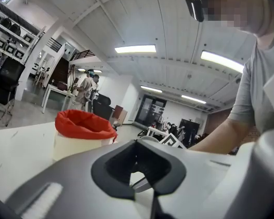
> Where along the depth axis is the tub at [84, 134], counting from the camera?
0.15 metres
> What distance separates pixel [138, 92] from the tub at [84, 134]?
4.88 metres
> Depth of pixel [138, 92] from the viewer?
4.90 metres
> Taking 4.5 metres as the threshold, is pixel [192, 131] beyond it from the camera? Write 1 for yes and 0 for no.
0
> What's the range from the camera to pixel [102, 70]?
4.34 metres
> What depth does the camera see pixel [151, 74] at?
3.36 metres
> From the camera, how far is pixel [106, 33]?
1.65 metres
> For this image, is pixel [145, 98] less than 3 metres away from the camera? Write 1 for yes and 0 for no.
0
